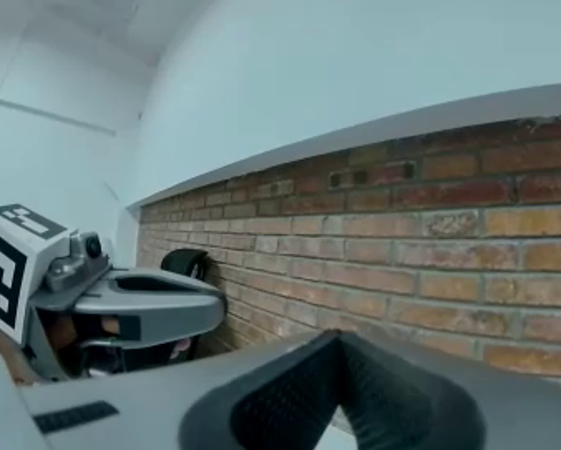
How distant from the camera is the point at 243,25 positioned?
0.847m

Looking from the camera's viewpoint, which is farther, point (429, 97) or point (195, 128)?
point (195, 128)

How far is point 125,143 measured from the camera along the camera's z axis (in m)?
2.366

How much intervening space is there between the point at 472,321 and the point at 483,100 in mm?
365

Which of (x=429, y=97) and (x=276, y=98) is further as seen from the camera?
(x=276, y=98)

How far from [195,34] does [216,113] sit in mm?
1105

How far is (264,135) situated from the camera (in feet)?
1.996

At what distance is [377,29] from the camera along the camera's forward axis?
1.242 feet

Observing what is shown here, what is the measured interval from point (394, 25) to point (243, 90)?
19.69 inches

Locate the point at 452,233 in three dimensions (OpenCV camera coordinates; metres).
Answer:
(0.302, 0.018, 0.378)

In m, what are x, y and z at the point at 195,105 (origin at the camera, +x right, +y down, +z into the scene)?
(-0.398, -0.518, 1.076)

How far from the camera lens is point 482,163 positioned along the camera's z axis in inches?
13.36

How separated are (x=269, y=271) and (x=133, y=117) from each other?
8.227 ft

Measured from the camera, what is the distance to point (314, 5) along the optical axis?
0.533 meters

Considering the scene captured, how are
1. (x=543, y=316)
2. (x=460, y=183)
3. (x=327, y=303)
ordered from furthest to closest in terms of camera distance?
(x=327, y=303)
(x=460, y=183)
(x=543, y=316)

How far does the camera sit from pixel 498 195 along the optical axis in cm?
31.6

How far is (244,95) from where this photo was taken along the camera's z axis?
72.0 centimetres

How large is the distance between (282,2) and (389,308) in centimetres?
93.8

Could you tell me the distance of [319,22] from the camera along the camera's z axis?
50.9 centimetres

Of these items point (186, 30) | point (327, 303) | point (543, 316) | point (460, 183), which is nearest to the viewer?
point (543, 316)

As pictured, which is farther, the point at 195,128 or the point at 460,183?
the point at 195,128

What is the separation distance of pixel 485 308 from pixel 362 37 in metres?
0.562

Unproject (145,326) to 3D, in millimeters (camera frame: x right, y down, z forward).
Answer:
(-90, 65, 159)
